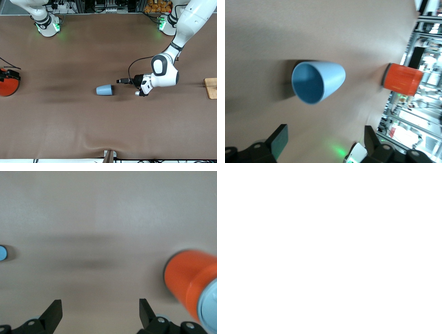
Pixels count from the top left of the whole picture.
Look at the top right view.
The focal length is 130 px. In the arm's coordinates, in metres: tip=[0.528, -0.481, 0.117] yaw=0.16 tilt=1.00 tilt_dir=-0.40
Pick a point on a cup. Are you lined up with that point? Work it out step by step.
Cup: pixel (318, 81)
Going straight down, the gripper lands at: (273, 97)
Error right in the picture ≈ 0.098 m
Error up in the picture ≈ -0.010 m (as if seen from straight overhead; perspective puts the point's pixel above the landing spot)
Picture right, in the arm's axes = (cos(yaw), sin(yaw)) = (cos(0.16), sin(0.16)) = (0.987, 0.159)
Picture up, in the arm's axes = (-sin(yaw), cos(yaw)) = (-0.159, 0.987)
Move = error right × picture right + error up × picture up = 0.098 × (0.987, 0.159) + (-0.010) × (-0.159, 0.987) = (0.098, 0.006) m
Goal = tip + move = (0.528, -0.481) + (0.098, 0.006) = (0.626, -0.475) m
Length of the move = √(0.098² + 0.006²) = 0.098 m
Lined up (within 0.02 m)? 0.098 ≥ 0.02, so no
